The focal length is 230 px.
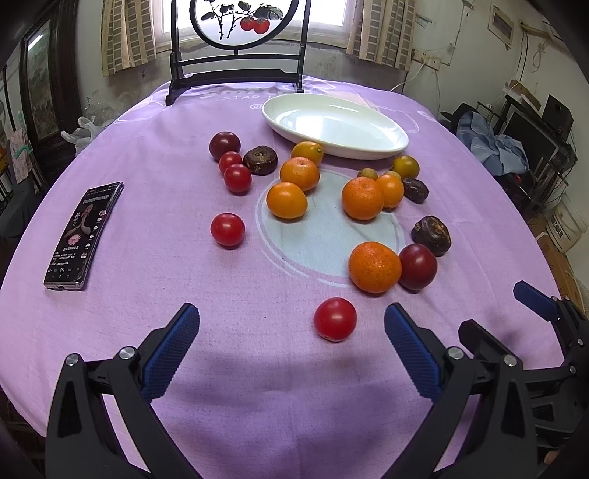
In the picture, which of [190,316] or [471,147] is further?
[471,147]

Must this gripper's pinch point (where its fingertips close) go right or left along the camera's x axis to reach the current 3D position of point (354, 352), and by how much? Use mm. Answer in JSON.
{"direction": "right", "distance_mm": 47}

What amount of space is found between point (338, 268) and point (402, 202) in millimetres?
140

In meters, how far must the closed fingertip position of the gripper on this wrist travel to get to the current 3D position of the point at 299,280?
0.052

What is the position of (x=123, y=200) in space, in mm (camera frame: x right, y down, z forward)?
(-208, -53, 223)

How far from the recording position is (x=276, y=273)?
18.5 centimetres

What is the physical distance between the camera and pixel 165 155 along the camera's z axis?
281 millimetres

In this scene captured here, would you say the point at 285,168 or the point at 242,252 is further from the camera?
the point at 285,168

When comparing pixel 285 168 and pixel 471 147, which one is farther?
pixel 471 147

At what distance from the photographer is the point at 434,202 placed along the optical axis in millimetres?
268

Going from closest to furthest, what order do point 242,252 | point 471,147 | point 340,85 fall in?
point 242,252, point 340,85, point 471,147

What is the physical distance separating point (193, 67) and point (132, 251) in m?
1.216

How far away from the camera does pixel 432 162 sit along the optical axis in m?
0.339

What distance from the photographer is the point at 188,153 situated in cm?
28.5

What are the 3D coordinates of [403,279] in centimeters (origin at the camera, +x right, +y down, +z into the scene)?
(9.5, 3.1, 17.3)

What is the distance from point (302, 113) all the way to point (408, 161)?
22.4 centimetres

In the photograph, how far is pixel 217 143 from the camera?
254 mm

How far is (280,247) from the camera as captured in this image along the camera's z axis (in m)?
0.201

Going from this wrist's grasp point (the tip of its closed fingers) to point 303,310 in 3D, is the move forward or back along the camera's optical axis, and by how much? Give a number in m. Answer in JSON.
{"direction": "forward", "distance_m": 0.036}

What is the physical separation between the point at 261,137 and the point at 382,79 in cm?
111.3

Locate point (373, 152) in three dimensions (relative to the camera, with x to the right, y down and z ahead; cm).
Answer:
(10.8, -11.7, 26.4)

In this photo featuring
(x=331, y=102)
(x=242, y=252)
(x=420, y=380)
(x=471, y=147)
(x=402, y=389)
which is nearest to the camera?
(x=420, y=380)

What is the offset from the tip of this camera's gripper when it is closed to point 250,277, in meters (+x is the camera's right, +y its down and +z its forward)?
(-0.032, -0.007, 0.050)

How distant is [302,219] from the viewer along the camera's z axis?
0.224 m

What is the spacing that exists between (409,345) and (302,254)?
5.04 inches

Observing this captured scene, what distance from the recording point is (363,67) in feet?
2.954

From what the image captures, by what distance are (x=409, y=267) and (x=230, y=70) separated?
24.39 inches
